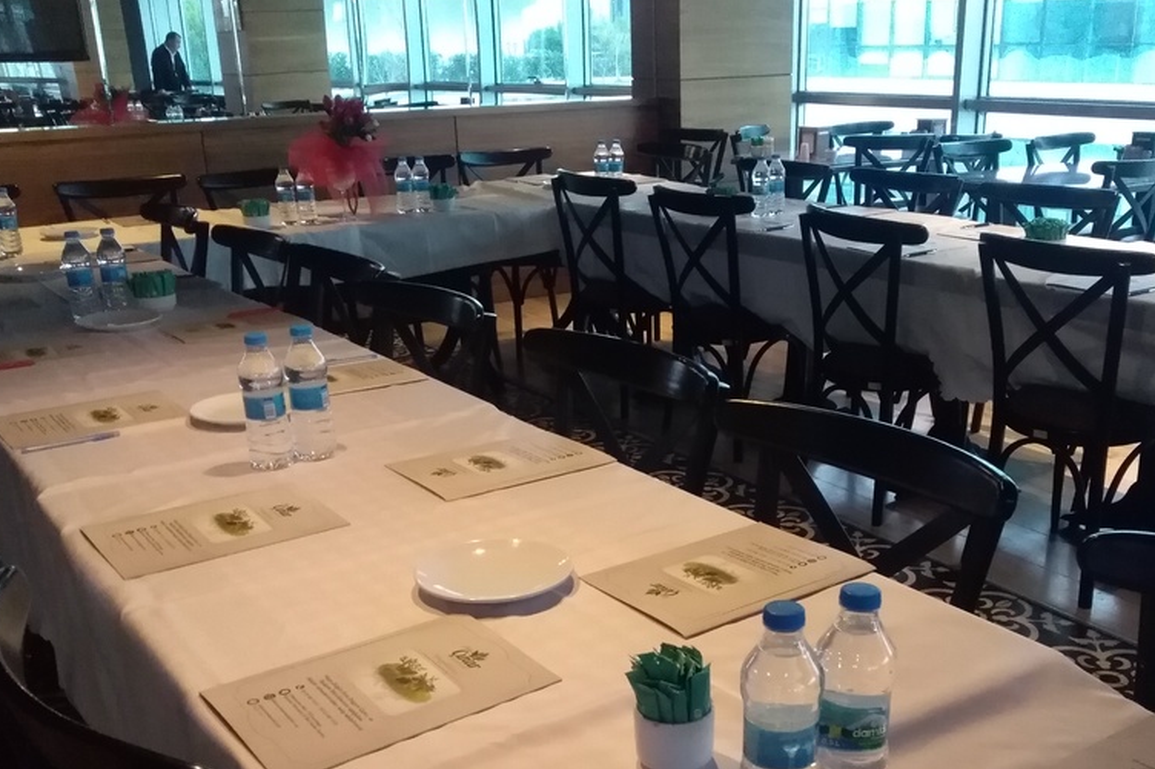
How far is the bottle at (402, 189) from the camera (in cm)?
477.1
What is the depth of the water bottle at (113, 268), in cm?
320.0
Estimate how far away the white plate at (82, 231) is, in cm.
430.3
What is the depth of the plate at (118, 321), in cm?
286.0
